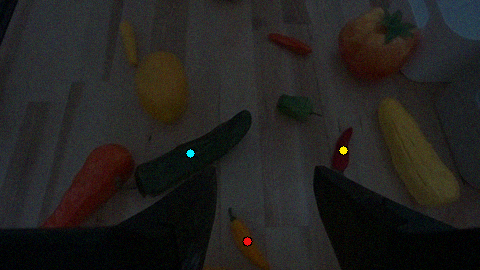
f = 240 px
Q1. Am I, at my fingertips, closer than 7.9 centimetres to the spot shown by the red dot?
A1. no

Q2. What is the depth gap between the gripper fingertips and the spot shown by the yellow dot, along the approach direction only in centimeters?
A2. roughly 14.3 centimetres

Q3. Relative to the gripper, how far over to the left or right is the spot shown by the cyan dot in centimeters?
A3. left: 6.1 centimetres

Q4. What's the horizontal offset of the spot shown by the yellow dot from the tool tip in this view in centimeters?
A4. right: 9.6 centimetres

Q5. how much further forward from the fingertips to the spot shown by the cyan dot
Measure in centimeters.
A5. roughly 11.6 centimetres

